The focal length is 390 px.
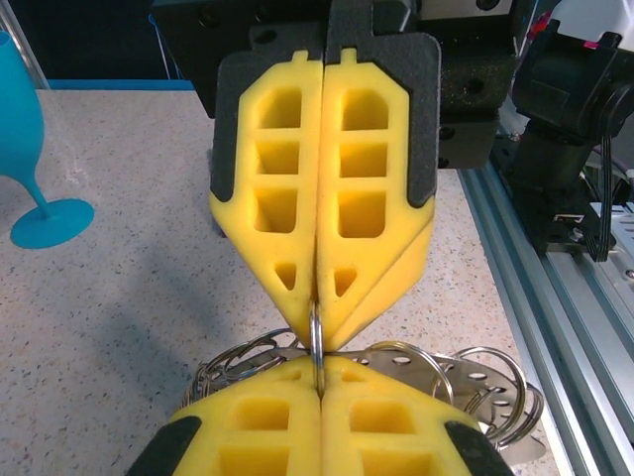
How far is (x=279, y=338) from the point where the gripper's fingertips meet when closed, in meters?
0.19

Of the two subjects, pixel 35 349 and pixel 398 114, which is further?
pixel 35 349

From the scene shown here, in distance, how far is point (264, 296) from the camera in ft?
1.02

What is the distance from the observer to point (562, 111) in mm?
316

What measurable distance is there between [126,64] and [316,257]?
0.74 meters

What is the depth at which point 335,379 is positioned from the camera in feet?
0.25

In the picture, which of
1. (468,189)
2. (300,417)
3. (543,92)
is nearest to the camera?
(300,417)

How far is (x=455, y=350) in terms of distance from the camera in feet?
0.89

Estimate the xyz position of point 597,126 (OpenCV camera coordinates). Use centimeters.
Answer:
(22.8, -9.0, 30.9)

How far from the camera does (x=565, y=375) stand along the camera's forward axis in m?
0.26

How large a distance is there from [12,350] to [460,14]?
1.131ft

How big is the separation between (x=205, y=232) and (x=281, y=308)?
11.97 inches

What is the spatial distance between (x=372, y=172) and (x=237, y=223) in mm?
33

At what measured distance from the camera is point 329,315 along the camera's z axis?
0.262 ft

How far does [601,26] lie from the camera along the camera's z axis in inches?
11.37

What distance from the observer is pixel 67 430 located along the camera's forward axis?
23.6cm

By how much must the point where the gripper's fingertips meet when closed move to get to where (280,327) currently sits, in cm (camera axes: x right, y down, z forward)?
(-2.8, 3.3, 19.6)

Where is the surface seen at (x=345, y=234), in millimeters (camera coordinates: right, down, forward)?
(7, -1, 93)

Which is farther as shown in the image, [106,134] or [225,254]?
[106,134]

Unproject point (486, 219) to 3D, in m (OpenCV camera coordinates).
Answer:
(0.167, -0.017, 0.377)

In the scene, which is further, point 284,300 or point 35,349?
point 35,349

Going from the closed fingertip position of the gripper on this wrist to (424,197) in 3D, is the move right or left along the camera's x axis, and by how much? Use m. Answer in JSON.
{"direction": "right", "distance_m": 0.021}

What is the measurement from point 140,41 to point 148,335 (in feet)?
1.85

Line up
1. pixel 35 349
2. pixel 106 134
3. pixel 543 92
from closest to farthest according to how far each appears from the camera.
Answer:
pixel 35 349 < pixel 543 92 < pixel 106 134

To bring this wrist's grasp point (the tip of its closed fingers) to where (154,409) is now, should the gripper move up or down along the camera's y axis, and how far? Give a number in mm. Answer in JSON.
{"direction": "down", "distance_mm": 76}

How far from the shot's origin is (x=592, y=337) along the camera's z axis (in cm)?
27.7

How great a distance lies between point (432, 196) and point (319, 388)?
0.04 metres
